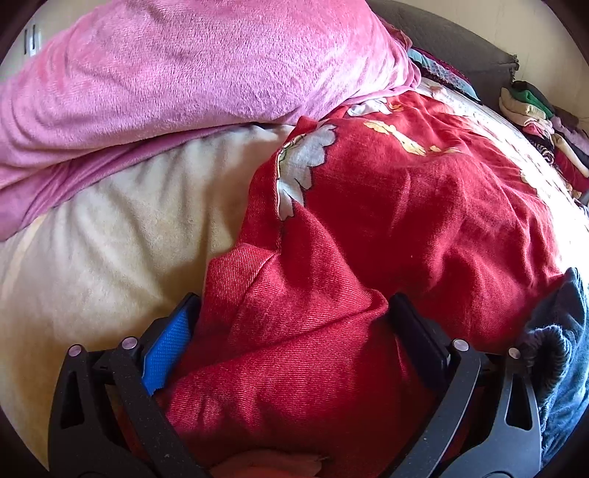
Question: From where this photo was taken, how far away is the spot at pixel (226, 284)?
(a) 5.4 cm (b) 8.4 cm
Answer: b

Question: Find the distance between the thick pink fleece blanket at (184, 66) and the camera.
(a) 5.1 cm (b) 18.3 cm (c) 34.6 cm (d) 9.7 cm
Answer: d

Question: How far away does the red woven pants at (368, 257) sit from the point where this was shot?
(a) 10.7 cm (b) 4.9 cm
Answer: a

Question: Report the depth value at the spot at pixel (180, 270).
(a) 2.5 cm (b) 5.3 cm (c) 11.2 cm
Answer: c

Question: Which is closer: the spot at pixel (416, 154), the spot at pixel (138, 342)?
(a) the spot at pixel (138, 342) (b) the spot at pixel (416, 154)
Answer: a

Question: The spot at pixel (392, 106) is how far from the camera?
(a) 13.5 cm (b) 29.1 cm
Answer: b

